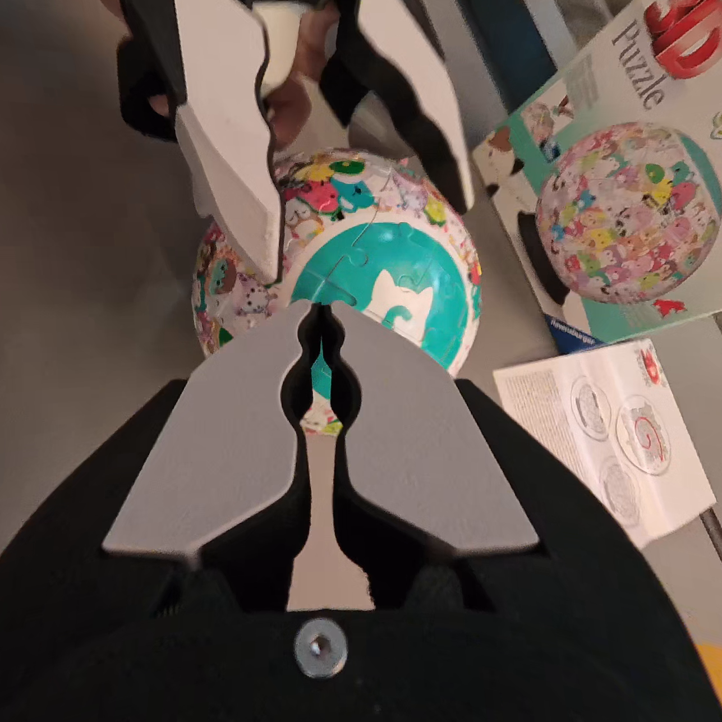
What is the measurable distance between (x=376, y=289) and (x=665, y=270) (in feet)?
0.814

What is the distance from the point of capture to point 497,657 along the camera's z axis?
0.174ft

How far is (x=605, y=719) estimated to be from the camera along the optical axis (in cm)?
4.9

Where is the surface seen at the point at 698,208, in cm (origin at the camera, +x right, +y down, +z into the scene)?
(19.8, -9.3, 28.1)

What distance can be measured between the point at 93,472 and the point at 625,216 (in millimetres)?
347

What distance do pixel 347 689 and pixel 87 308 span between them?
0.228 meters

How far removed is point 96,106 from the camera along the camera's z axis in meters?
0.243

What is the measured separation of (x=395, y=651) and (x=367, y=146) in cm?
20.2

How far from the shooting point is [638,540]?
36.7 cm

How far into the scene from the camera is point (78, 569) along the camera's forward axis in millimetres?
61

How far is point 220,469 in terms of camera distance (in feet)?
0.248

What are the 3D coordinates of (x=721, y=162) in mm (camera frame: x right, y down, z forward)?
(201, -114, 266)

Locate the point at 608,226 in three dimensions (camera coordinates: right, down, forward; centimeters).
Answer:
(16.9, -9.6, 32.4)

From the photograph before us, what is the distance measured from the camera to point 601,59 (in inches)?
11.56

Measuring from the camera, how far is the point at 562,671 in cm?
5.3

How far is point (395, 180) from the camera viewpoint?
6.41 inches
